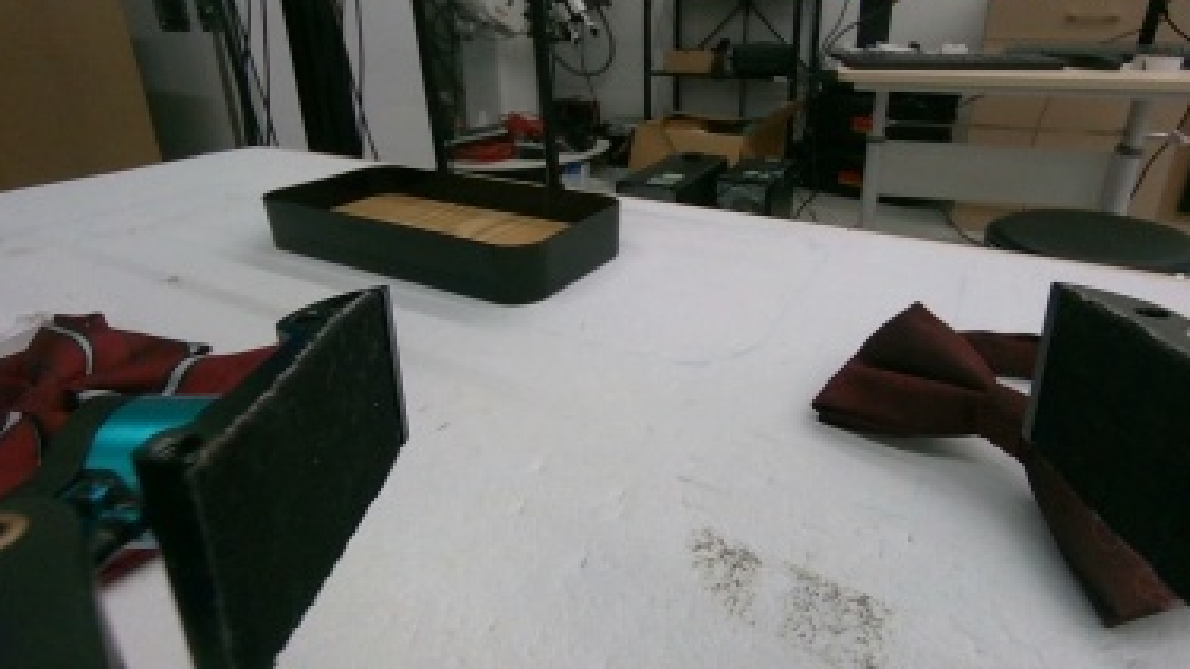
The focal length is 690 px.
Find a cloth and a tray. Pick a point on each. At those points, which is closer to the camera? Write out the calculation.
Cloth: at (915, 388), depth ~ 21.7 cm
Tray: at (410, 233), depth ~ 33.8 cm
Depths: 21.7 < 33.8
Answer: cloth
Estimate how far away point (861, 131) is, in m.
2.764
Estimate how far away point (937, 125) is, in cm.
237.9
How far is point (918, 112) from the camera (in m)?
2.401
